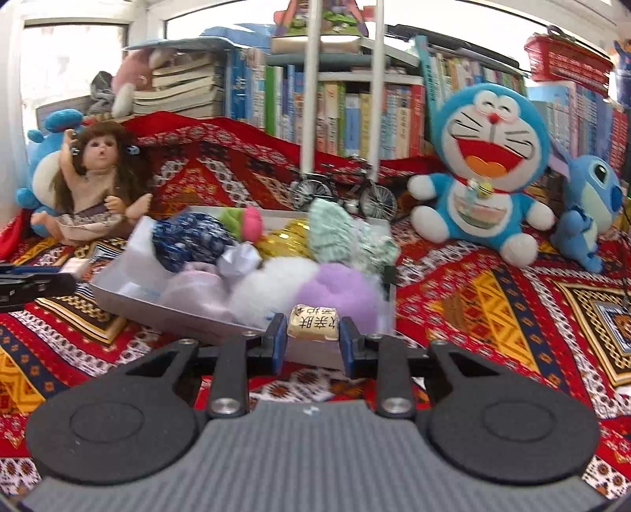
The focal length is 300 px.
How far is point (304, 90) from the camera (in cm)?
43.1
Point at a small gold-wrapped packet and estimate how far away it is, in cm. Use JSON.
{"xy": [314, 326], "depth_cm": 14.0}
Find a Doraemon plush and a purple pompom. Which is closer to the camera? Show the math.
Doraemon plush: pixel (485, 169), depth ~ 32.3 cm
Purple pompom: pixel (335, 290), depth ~ 22.9 cm
Comparison: 22.9 < 32.3
Closer to the camera: purple pompom
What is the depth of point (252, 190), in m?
0.521
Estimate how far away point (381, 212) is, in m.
0.458
